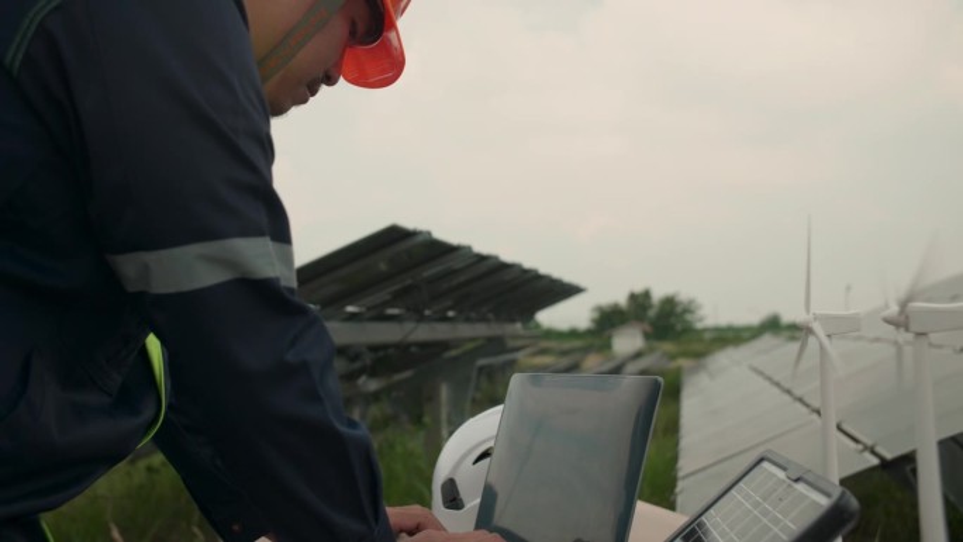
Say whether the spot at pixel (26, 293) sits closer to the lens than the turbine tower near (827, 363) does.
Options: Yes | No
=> Yes
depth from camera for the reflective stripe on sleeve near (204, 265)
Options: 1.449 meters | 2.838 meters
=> 1.449 meters
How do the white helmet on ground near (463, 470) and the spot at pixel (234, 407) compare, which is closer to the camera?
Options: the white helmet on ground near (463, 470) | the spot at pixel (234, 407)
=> the spot at pixel (234, 407)
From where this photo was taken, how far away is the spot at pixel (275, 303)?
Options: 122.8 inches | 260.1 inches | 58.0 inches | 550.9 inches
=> 58.0 inches
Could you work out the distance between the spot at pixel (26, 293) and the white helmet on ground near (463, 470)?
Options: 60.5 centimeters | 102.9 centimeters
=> 60.5 centimeters
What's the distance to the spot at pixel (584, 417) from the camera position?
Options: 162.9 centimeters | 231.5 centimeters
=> 162.9 centimeters
